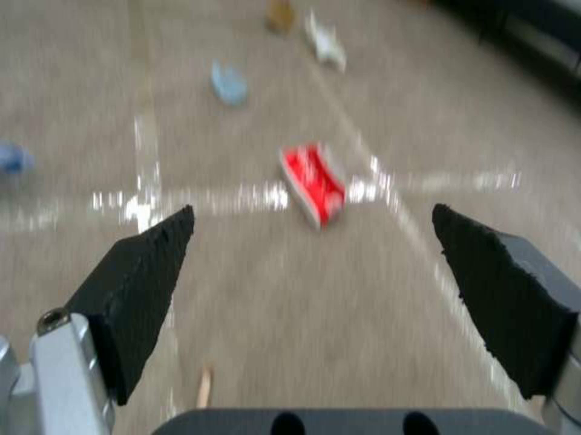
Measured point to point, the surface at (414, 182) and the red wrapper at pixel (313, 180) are 0.344 m apart.
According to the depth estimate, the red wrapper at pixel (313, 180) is 0.646 m from the camera.
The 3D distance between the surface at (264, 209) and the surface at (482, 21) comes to 2.203 m.
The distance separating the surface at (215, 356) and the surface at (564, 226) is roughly 1.125 m.
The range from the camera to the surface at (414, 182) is 0.821 m.
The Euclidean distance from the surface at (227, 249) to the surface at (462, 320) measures 0.468 m.
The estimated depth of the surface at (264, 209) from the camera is 0.601 m.
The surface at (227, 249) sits 0.518 m from the camera.
